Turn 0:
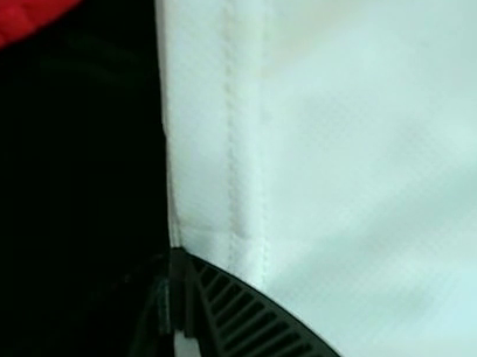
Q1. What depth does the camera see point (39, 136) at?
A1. 132mm

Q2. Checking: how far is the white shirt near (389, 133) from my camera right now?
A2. 133mm

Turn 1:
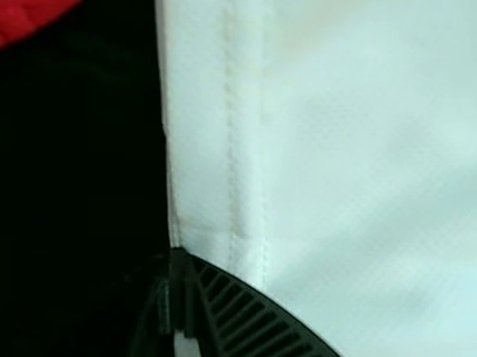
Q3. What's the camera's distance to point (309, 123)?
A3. 135mm

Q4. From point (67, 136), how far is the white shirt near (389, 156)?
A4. 82mm

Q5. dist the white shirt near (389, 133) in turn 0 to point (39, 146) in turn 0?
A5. 88mm

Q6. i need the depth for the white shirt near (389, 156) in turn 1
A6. 138mm

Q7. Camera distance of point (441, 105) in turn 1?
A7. 137mm

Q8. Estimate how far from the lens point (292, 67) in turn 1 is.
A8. 131mm

